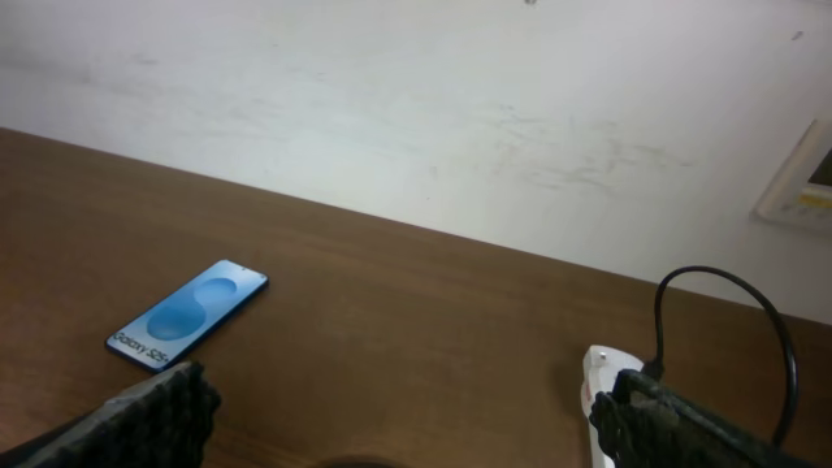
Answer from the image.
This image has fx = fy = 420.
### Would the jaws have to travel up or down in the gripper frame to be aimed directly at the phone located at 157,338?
The gripper should go down.

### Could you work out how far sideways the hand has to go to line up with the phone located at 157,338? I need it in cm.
25.2 cm to the left, roughly.

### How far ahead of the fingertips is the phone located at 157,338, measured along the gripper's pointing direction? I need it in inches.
Around 10.2 in to go.

